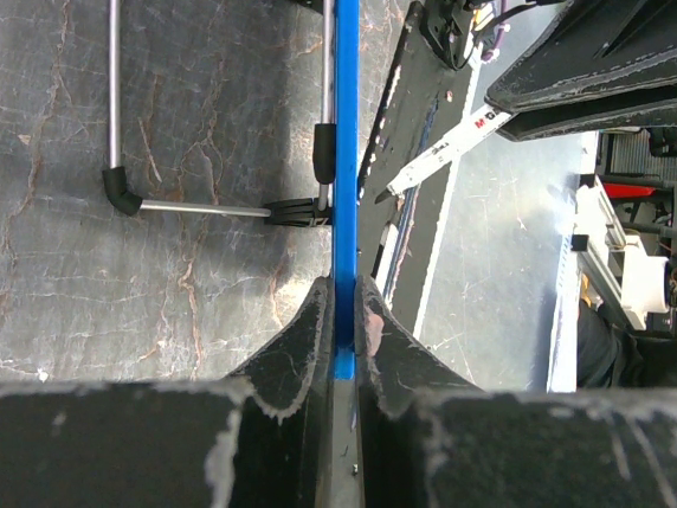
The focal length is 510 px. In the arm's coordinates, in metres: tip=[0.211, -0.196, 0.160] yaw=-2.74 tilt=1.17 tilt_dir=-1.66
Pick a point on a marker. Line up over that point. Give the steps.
Marker: at (488, 120)
Where the gripper would land: (112, 277)
Error right in the image ~ 0.062 m
Error up in the image ~ 0.059 m
Image right, in the arm's axes = (cos(yaw), sin(yaw)) = (cos(-2.74), sin(-2.74)) = (-0.920, -0.391)
Image up, in the arm's axes = (-sin(yaw), cos(yaw)) = (0.391, -0.920)
Move = error right * image right + error up * image up = 0.062 * (-0.920, -0.391) + 0.059 * (0.391, -0.920) = (-0.034, -0.079) m
Goal = tip + move = (0.211, -0.196) + (-0.034, -0.079) = (0.177, -0.275) m
Distance to move = sqrt((-0.034)**2 + (-0.079)**2) = 0.086 m
Lined up to begin with (within 0.02 m)? 0.086 >= 0.02, so no
